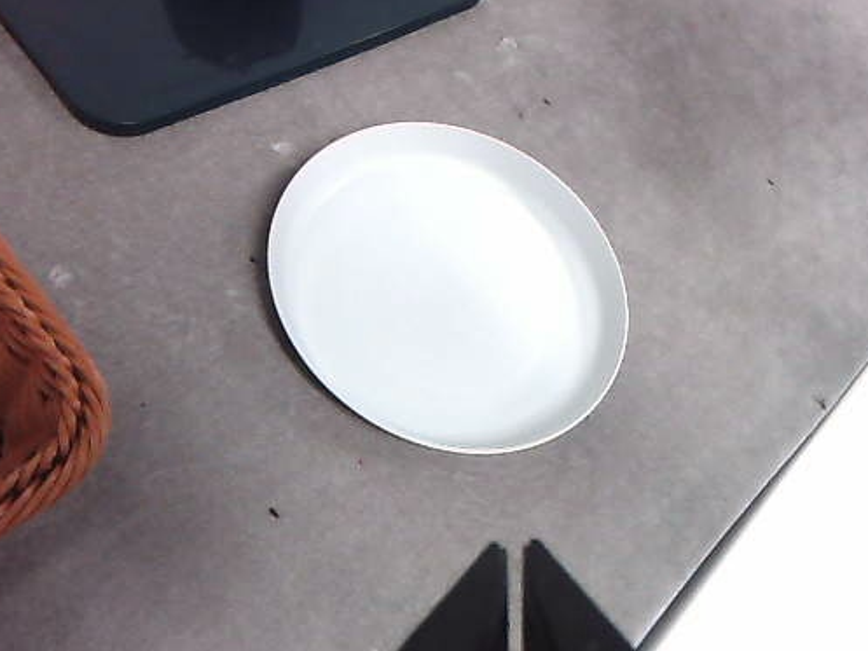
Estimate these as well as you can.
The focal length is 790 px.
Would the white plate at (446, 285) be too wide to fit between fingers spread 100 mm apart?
Yep
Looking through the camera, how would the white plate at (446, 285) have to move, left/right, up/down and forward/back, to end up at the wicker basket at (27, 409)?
135 mm left, then 59 mm down, then 130 mm back
